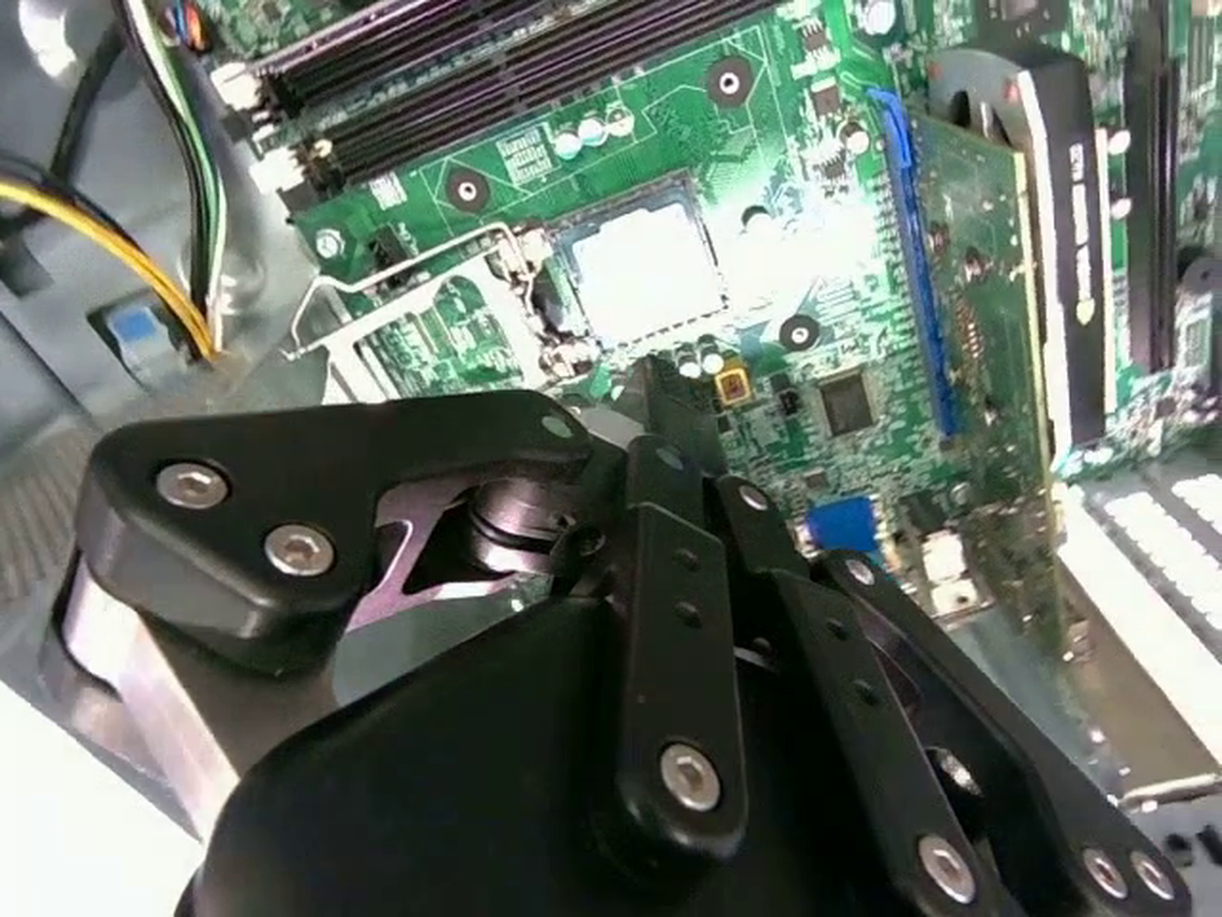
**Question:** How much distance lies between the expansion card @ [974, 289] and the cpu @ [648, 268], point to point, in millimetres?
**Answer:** 85 millimetres.

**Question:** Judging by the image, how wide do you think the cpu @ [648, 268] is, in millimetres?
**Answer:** 39 millimetres.

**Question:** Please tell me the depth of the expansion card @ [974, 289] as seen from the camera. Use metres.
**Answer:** 0.177 metres.

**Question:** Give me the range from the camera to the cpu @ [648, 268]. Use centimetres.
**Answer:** 21.5 centimetres.

